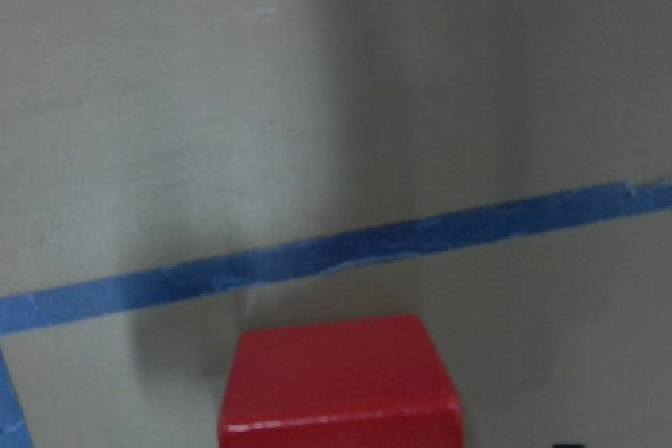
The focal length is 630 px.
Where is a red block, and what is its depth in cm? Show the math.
Location: (342, 436)
Opposite edges: (220, 444), (462, 439)
Apparent size = sqrt((462 - 220)^2 + (444 - 439)^2) = 242 px
Physical size ≈ 4.7 cm
Depth = focal length * physical size / apparent size = 630 * 4.7 / 242 = 12.2 cm
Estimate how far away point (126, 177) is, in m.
0.156
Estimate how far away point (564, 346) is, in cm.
17.2
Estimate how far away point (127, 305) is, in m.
0.164
